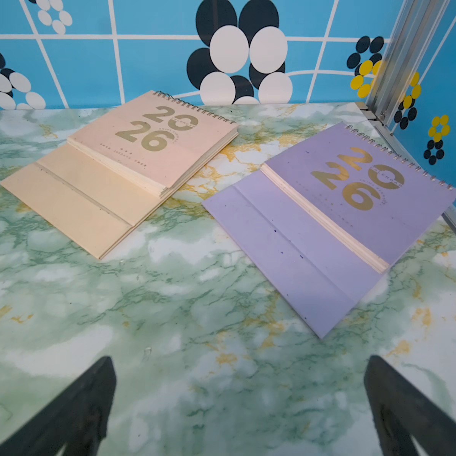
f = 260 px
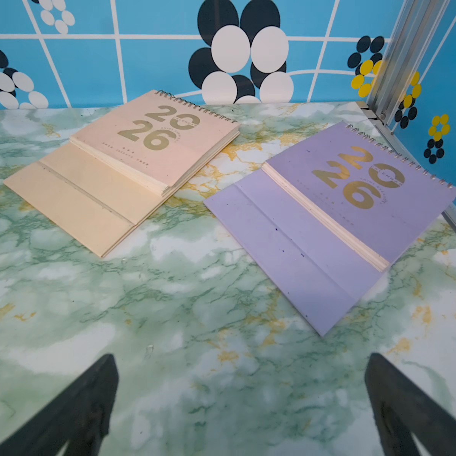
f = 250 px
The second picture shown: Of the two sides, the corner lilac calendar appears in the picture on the right.
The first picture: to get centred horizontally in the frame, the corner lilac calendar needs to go left.
